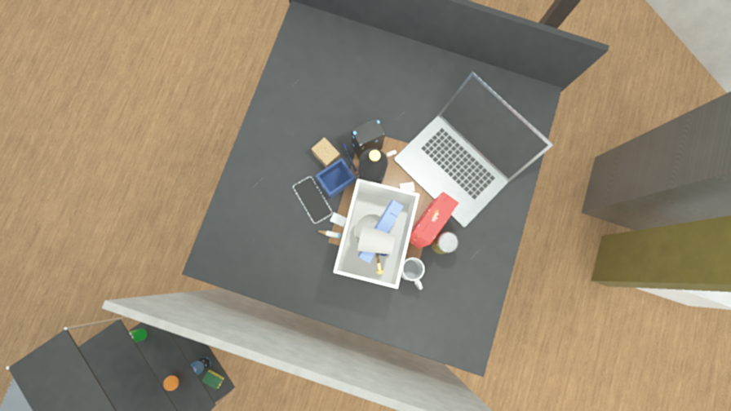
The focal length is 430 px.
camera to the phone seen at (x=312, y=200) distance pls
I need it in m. 1.49
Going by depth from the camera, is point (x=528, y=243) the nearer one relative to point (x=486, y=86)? no
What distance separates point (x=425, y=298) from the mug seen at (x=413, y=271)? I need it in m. 0.10
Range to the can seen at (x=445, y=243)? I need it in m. 1.37
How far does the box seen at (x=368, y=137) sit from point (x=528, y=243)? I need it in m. 1.48
